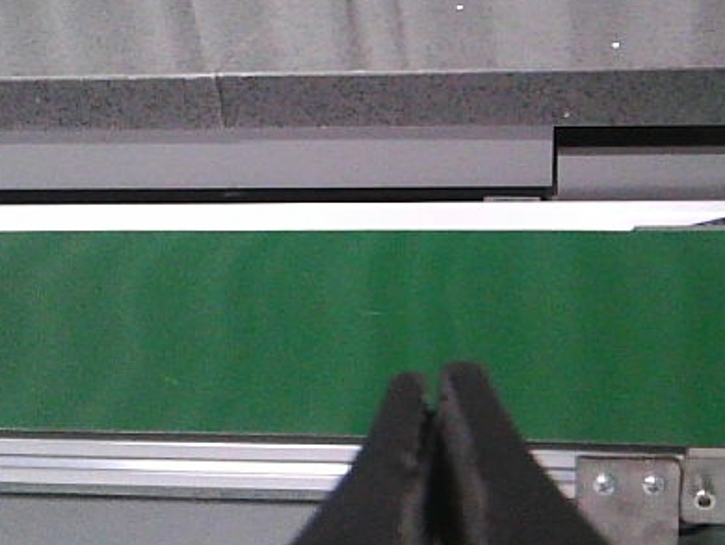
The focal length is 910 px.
Input: what depth is the point at column 125, row 397 at
Options: 0.520 m | 0.238 m | 0.352 m
Output: 0.352 m
Input: what depth is the green conveyor belt located at column 339, row 330 at
Options: 0.086 m | 0.181 m | 0.379 m
Output: 0.379 m
Input: what depth is the point at column 151, row 302 at
Options: 0.240 m | 0.410 m | 0.700 m | 1.197 m
Output: 0.410 m
Input: what depth is the point at column 672, row 447 at
Options: 0.301 m | 0.091 m | 0.165 m | 0.050 m
Output: 0.301 m
Input: what depth is the point at column 315, row 225 at
Options: 0.367 m | 0.130 m | 0.615 m | 0.218 m
Output: 0.615 m
